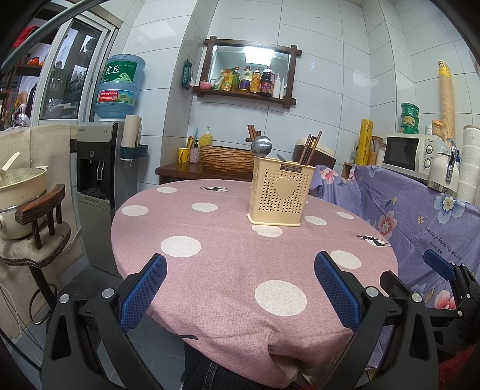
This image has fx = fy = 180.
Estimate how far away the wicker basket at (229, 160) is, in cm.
98.6
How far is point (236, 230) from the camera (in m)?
0.395
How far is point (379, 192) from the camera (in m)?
0.827
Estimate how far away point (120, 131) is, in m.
0.740
